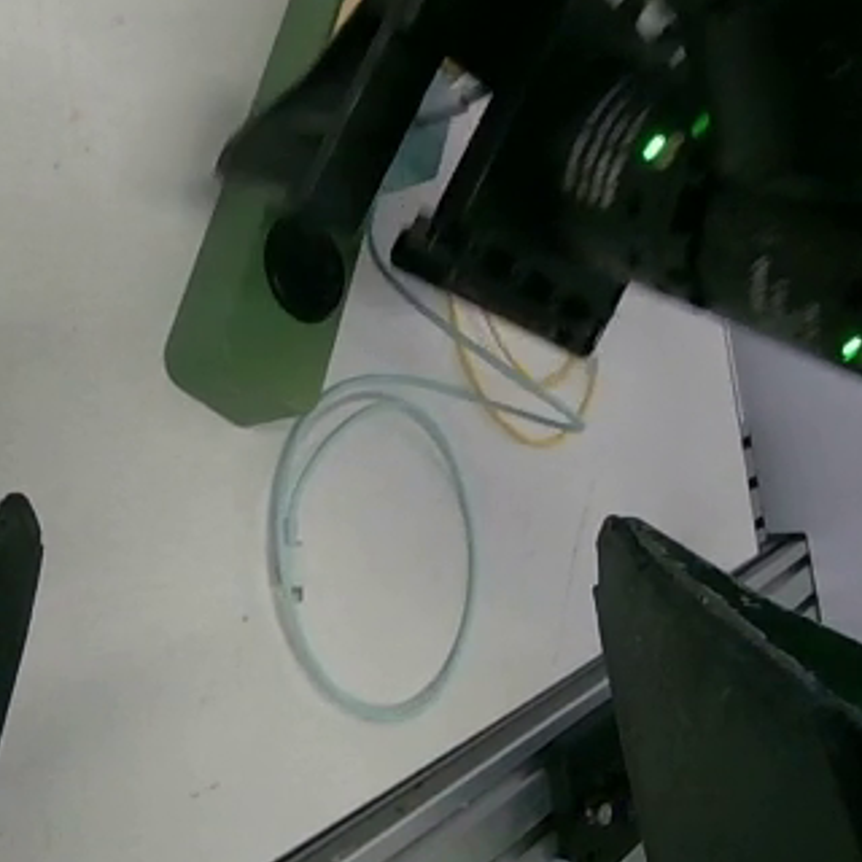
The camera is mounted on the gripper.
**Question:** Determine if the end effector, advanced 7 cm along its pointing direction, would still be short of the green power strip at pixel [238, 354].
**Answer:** Yes

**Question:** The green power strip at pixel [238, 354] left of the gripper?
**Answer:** Yes

